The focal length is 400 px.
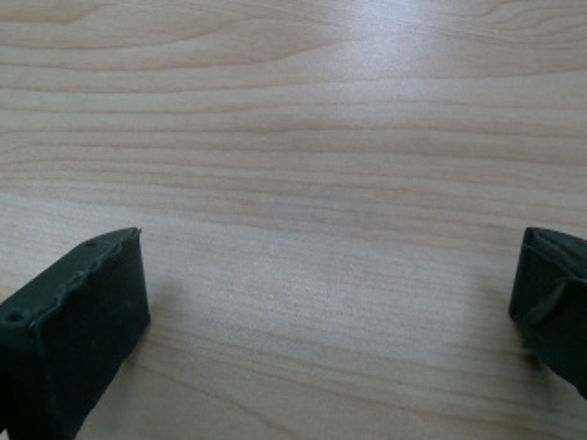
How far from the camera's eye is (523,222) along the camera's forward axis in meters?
0.112

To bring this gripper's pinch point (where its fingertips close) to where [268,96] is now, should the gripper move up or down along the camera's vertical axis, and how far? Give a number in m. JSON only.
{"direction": "up", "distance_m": 0.047}

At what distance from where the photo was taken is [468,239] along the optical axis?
4.32 inches

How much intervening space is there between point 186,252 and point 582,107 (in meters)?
0.135

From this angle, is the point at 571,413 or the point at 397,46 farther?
the point at 397,46

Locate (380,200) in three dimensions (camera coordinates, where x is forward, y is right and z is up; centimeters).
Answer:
(11.5, 2.5, 0.6)

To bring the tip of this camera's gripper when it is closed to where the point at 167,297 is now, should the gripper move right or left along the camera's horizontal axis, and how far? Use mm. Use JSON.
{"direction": "left", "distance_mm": 41}

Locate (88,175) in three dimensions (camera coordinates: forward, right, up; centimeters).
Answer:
(11.9, -6.1, 1.3)

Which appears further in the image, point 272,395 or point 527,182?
point 527,182

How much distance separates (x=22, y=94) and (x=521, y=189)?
0.530 feet

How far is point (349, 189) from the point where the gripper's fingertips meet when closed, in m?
0.017

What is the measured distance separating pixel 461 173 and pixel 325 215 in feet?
0.143

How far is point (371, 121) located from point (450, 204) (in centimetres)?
3.6

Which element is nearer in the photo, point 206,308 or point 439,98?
point 206,308

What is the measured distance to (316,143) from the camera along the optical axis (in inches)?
4.86

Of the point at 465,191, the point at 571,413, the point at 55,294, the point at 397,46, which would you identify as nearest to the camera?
the point at 55,294

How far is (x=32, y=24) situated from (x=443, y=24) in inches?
6.03

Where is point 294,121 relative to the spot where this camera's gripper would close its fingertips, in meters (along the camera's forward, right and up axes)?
(0.015, -0.009, 0.038)

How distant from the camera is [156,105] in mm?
130

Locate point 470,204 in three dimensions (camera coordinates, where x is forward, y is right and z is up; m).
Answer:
(0.114, 0.051, 0.004)

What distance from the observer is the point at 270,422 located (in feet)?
0.295

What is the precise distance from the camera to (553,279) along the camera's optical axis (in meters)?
0.074

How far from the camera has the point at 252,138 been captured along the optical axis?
124 millimetres

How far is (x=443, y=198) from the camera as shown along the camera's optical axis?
0.378ft

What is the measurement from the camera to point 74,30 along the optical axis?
0.480ft

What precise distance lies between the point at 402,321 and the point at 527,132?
7.6 cm

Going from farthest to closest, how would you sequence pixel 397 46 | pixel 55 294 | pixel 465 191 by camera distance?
pixel 397 46
pixel 465 191
pixel 55 294
